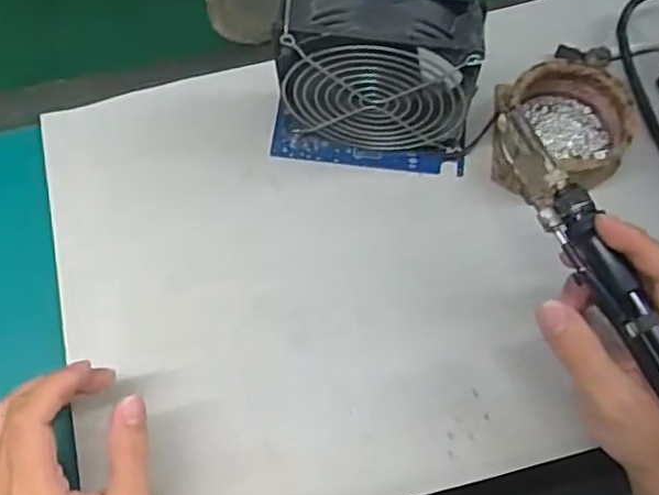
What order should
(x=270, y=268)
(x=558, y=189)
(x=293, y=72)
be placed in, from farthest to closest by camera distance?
(x=270, y=268) → (x=293, y=72) → (x=558, y=189)

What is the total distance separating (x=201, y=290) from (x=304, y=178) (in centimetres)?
10.5

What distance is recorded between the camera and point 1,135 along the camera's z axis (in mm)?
498

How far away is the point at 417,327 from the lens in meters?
0.443

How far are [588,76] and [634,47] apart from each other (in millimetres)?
61

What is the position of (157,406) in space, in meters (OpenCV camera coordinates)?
(-0.106, 0.098, 0.427)

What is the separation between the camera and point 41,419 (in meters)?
0.346

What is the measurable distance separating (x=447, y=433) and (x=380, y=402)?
0.045 meters

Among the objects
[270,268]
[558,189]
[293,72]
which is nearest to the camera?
[558,189]

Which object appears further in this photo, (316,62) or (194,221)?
(194,221)

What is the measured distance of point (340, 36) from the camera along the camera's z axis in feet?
1.230

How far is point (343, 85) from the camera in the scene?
16.38 inches

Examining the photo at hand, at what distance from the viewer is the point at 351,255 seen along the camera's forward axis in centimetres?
46.6

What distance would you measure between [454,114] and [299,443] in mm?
226

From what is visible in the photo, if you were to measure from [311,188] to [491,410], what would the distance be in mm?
188

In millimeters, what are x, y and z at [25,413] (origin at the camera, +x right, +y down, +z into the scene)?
(-151, 82, 344)

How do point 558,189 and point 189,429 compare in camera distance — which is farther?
point 189,429

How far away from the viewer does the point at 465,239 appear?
0.464m

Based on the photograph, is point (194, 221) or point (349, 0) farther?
point (194, 221)

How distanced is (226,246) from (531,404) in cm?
22.0

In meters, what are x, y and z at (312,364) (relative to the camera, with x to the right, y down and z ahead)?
(-0.010, 0.074, 0.436)

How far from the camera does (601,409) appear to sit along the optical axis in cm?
36.5

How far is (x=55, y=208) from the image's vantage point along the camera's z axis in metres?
0.468
